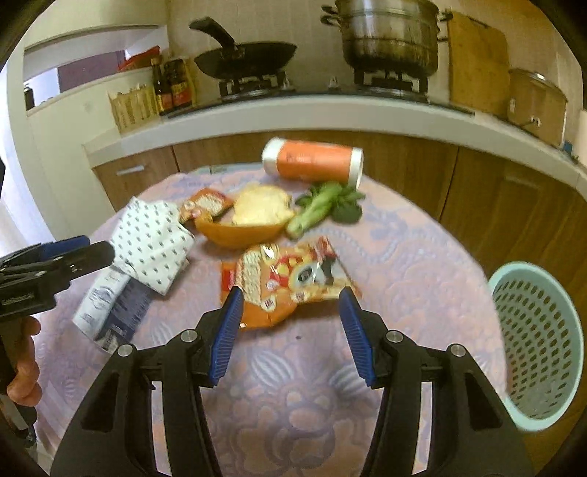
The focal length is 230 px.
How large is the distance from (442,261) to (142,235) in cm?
28.6

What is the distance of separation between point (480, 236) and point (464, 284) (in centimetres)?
39.1

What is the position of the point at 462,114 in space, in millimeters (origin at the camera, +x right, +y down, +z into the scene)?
(326, -240, 293)

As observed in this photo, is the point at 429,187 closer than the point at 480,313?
No

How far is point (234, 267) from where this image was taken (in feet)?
0.596

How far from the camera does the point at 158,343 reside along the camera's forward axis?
15.3 cm

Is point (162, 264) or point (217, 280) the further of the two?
point (217, 280)

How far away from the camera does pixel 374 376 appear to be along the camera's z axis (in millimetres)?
62

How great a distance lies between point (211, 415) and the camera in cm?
11.2

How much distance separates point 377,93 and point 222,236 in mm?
401

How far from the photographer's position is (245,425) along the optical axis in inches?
4.23

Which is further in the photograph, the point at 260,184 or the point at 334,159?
the point at 260,184

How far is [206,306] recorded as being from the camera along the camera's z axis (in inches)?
7.06

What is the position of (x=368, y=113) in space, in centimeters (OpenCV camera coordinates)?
(12.2, -20.2, 30.8)

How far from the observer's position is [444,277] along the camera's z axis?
0.566ft

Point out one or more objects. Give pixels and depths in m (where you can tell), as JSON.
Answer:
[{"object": "orange snack packet", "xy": [286, 279], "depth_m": 0.185}, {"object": "orange-and-white canister", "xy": [312, 161], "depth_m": 0.257}, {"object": "green vegetable", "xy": [323, 206], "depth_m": 0.232}, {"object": "light blue trash basket", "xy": [539, 345]}, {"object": "orange peel", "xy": [242, 235], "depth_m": 0.200}]

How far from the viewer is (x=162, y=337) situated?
0.157 m

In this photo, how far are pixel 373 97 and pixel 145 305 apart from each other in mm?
467
